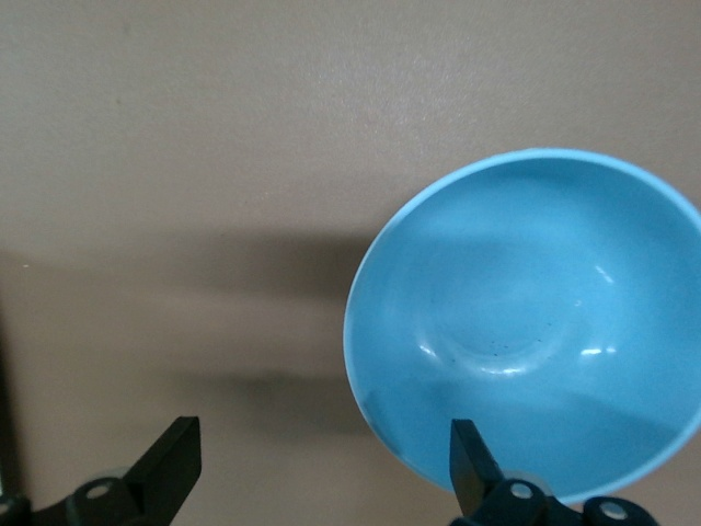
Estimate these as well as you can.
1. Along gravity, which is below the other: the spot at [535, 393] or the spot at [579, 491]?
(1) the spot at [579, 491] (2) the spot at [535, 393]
2
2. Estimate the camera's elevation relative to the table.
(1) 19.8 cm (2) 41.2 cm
1
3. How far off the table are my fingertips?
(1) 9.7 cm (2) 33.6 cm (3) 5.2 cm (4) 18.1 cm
3
